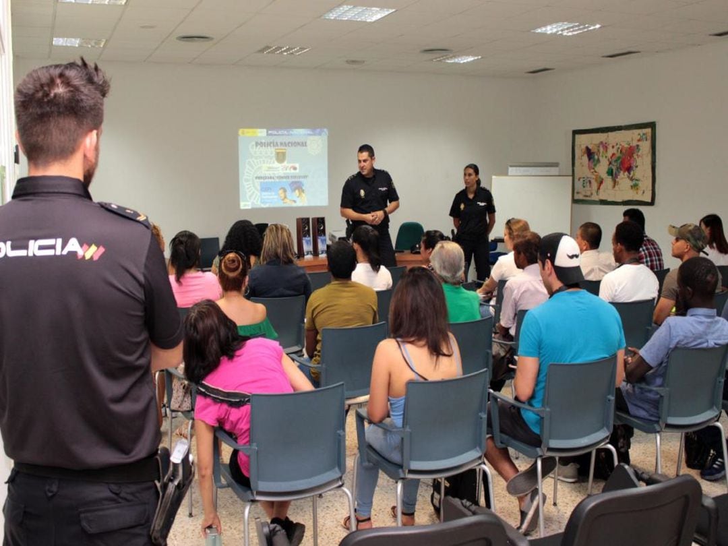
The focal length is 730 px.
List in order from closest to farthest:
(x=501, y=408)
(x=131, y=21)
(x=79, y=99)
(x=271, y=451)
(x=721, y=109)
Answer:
1. (x=79, y=99)
2. (x=271, y=451)
3. (x=501, y=408)
4. (x=131, y=21)
5. (x=721, y=109)

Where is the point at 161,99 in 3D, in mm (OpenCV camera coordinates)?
(-2735, -2344, 9883)

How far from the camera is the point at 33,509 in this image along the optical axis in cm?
146

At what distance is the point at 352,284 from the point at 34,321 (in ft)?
9.82

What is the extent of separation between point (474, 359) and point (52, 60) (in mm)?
7764

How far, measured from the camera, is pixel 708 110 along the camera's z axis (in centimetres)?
910

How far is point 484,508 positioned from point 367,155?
596 centimetres

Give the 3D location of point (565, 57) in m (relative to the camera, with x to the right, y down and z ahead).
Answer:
(2.74, -2.94, 9.98)

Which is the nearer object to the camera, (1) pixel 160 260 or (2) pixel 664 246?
(1) pixel 160 260

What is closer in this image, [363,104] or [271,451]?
[271,451]

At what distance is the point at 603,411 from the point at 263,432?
5.17 ft

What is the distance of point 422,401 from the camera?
290 centimetres

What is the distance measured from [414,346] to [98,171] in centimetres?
753

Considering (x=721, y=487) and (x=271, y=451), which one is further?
(x=721, y=487)

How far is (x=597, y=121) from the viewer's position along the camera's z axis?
1091cm

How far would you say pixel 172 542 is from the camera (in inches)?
131

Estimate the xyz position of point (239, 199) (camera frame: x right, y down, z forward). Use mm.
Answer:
(-1784, -1049, 10500)

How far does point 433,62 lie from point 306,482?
848 centimetres

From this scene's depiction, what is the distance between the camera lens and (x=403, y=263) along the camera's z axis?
8.95 metres

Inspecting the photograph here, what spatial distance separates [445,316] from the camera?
315 cm

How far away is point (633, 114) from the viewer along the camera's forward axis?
10242mm

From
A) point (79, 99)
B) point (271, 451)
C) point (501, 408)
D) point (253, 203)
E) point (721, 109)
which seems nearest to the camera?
point (79, 99)

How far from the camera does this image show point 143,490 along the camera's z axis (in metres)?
1.51
